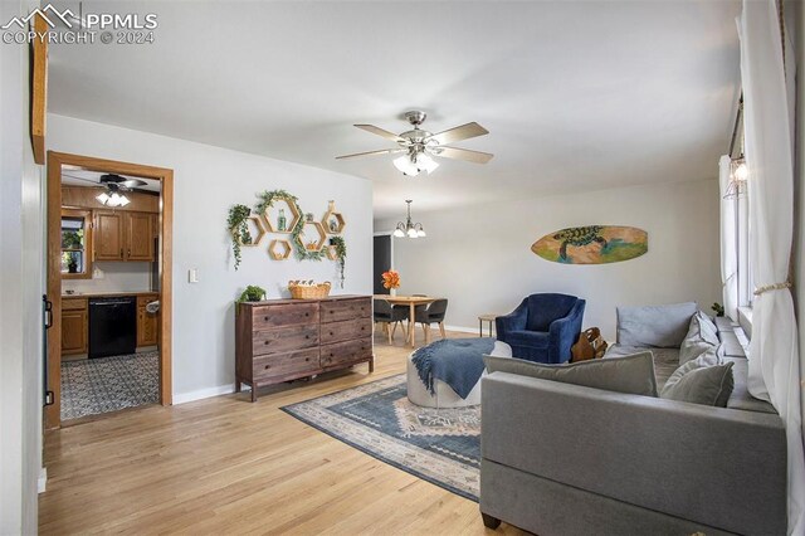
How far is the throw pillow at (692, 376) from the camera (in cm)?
161.9
